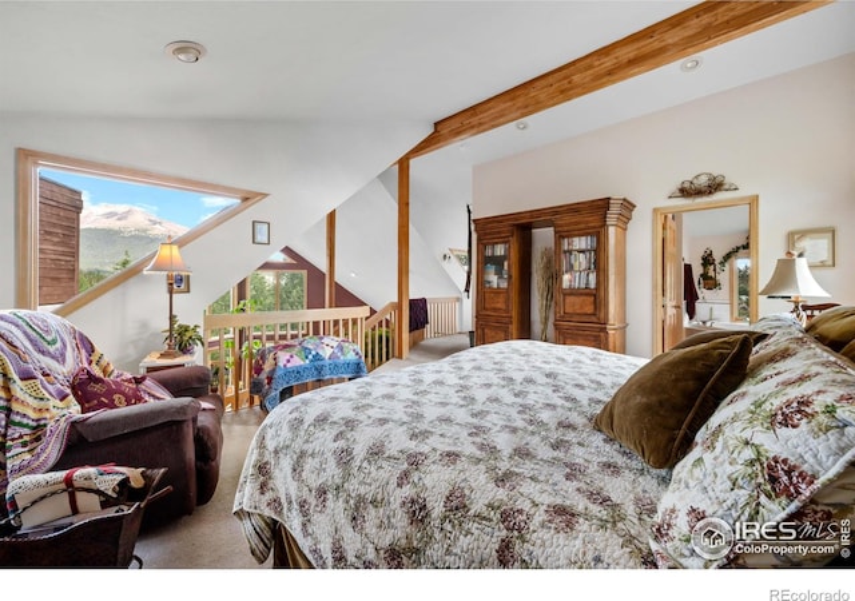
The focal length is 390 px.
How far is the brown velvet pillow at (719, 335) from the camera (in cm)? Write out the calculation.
Edge pixels: (682, 340), (767, 336)
Actual size ≈ 28.1 cm
Size in pixels = √((767 - 682)² + (340 - 336)²) = 85 px
Depth = focal length × actual size / size in pixels = 390 × 28.1 / 85 = 128.9 cm
